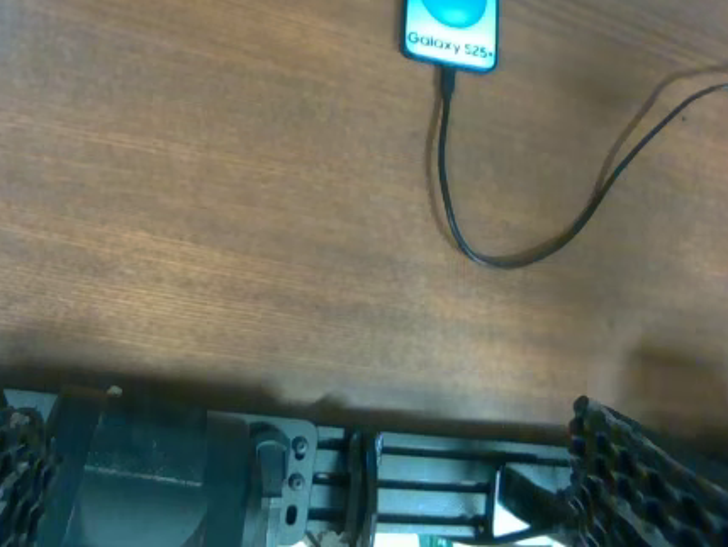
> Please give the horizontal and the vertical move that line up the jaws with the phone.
Right: 4.3 inches, then up: 2.1 inches
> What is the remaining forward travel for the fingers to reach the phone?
14.6 inches
